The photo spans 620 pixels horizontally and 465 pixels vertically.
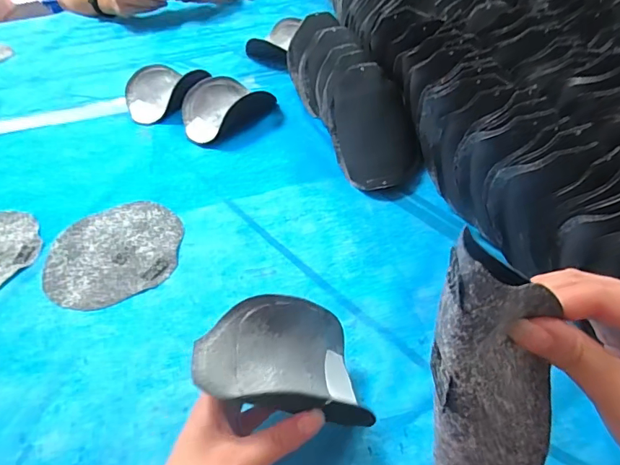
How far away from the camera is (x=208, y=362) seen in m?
0.323

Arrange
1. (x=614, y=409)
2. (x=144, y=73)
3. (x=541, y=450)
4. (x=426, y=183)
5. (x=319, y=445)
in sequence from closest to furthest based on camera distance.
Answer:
(x=614, y=409) < (x=541, y=450) < (x=319, y=445) < (x=426, y=183) < (x=144, y=73)

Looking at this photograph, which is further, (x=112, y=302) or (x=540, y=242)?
(x=112, y=302)

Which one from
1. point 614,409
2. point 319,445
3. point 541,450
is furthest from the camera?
point 319,445

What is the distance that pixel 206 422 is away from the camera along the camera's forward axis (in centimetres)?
31.0

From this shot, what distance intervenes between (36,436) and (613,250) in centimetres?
47.6

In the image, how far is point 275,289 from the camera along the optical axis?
18.75 inches

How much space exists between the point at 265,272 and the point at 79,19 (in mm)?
836

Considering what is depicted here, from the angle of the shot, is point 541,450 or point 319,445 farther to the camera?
point 319,445

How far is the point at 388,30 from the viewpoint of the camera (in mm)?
589

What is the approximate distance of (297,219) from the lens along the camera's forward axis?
54.0 centimetres

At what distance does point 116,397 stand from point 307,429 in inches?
7.92

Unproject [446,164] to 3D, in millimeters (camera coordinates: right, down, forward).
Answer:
(148, -73, 500)

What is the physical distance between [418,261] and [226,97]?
1.283ft

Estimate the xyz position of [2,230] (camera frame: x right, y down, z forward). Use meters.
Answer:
(-0.355, -0.002, 0.580)

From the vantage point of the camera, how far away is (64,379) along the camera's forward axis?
1.422 ft

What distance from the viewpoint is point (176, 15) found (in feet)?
3.277

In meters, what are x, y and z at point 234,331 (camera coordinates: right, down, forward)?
(-0.053, 0.071, 0.346)

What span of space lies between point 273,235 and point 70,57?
0.614 meters

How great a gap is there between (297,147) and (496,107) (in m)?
0.270

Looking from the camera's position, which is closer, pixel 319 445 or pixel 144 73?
pixel 319 445

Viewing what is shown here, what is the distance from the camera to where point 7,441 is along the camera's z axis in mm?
400

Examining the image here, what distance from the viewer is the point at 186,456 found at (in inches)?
11.68
